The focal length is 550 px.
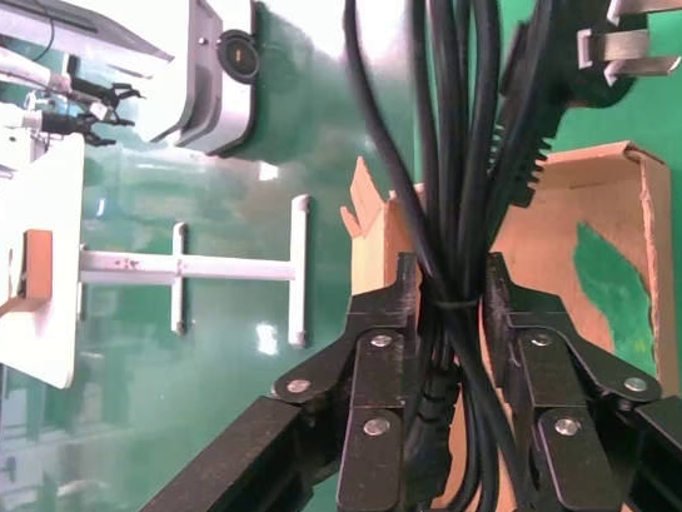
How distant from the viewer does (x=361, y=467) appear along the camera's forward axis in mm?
85

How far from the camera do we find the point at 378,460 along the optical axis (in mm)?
86

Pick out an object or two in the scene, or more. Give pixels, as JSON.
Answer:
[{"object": "pronged plug", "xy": [617, 34]}, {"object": "box", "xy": [603, 228]}]

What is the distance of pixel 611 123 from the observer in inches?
12.30

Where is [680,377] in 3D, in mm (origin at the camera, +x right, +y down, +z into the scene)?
(182, 65, 269)

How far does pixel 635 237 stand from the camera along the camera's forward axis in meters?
0.293

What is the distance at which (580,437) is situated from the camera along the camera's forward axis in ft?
0.284

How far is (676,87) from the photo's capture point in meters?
0.285

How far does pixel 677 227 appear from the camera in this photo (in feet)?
0.912

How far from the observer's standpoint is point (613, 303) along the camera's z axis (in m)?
0.300
